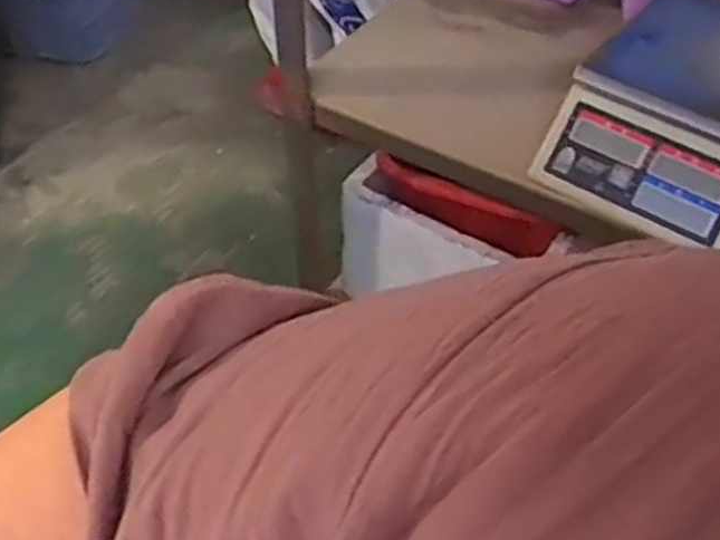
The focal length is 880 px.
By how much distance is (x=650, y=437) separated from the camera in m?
0.169

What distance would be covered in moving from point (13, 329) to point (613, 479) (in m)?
1.425

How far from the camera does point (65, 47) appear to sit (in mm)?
1878

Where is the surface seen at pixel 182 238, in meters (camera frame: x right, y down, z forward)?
(-0.316, -0.058, 1.600)

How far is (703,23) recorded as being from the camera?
973mm

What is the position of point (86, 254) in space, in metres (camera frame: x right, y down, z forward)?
(-0.469, -0.027, 1.558)

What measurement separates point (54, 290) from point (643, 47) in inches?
41.75

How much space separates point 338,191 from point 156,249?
0.613 m

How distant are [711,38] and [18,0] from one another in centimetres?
142.9

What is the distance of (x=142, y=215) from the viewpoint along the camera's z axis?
1631 mm

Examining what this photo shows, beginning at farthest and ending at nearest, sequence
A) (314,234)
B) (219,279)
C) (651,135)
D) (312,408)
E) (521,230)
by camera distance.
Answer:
(314,234) → (521,230) → (651,135) → (219,279) → (312,408)

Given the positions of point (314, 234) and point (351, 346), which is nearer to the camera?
point (351, 346)

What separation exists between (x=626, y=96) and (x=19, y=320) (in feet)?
3.480

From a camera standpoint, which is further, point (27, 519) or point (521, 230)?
point (521, 230)

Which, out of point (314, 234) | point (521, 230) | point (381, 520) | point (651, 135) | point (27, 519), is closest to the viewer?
point (381, 520)

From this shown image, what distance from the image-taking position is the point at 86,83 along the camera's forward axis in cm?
191.3

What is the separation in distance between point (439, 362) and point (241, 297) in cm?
12.8

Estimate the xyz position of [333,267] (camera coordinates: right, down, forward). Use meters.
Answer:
(-0.035, -0.004, 1.189)

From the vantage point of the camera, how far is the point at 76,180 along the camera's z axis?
1.721m

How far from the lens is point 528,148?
0.849m

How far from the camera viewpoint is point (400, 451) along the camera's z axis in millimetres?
189

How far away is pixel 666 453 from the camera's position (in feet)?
0.549

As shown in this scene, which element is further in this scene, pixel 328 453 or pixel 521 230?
pixel 521 230
